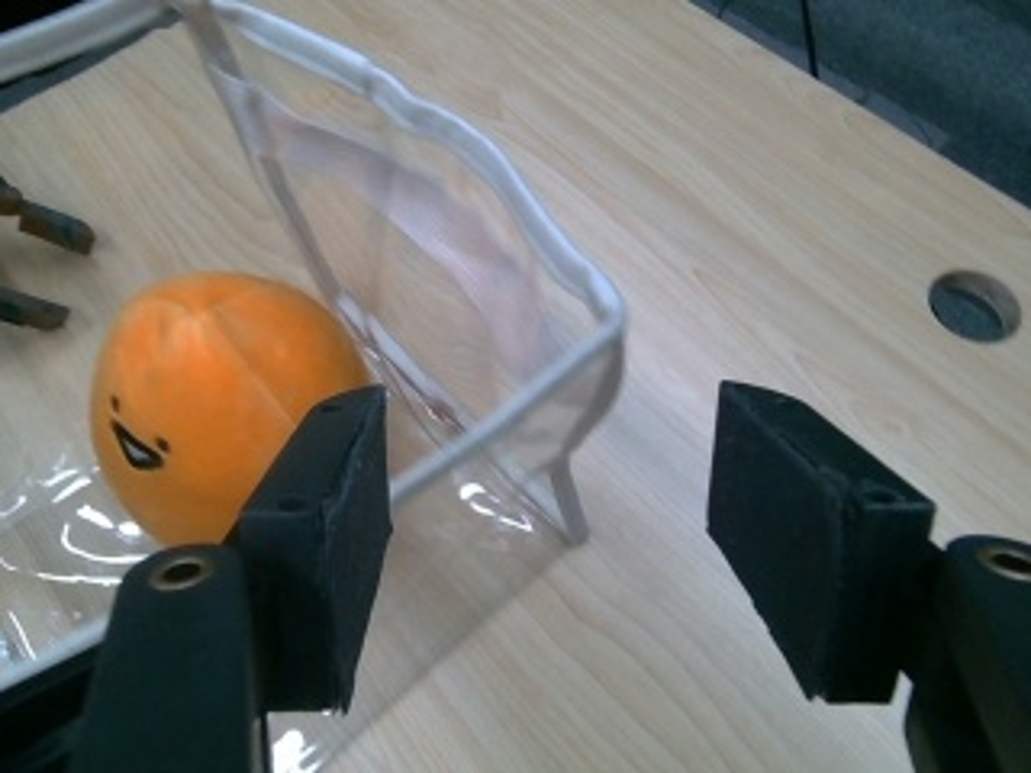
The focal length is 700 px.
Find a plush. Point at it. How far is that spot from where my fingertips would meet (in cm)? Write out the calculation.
Where the fingertips would meet: pixel (547, 427), depth ≈ 11.2 cm
Plush: pixel (230, 352), depth ≈ 24.5 cm
Forward = object depth − fingertip depth = 24.5 − 11.2 = 13.3 cm
Right of the fingertips ≈ -10.0 cm
Down from the fingertips ≈ -1.8 cm
Total distance = √(forward² + right² + down²) = √(13.3² + (-10.0)² + (-1.8)²) = 16.7 cm
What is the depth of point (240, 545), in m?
0.070
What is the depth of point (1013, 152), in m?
1.258
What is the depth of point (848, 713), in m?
0.305
